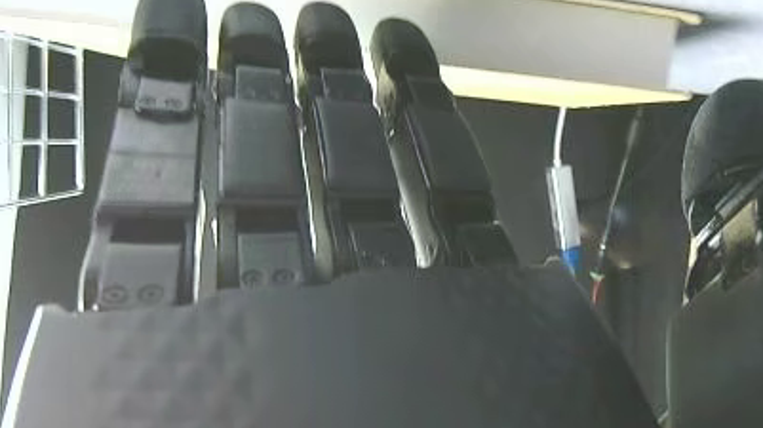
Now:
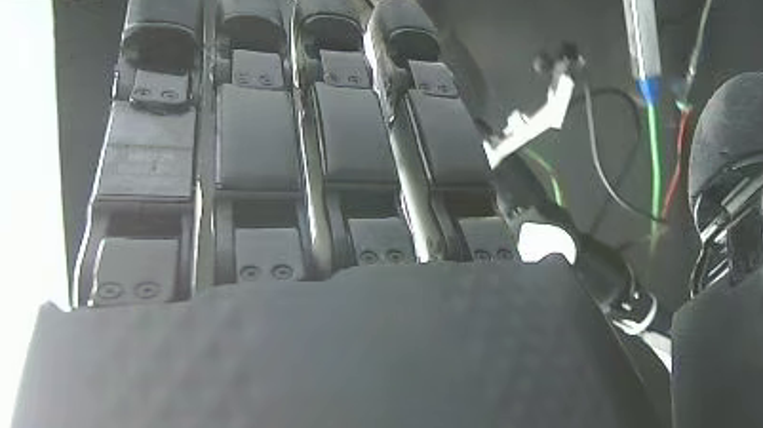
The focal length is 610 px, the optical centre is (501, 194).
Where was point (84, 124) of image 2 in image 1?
[36, 282]
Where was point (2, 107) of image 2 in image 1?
out of view
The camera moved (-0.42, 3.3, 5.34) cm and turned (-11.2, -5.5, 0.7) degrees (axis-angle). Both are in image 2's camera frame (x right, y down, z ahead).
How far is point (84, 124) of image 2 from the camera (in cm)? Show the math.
Same point in image 1: (36, 282)
Lens distortion: too large to triangulate
Depth by eye ≈ 46.6 cm
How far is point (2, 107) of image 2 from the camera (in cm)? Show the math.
Same point in image 1: out of view, so can't triangulate
Depth by eye ≈ 39.5 cm
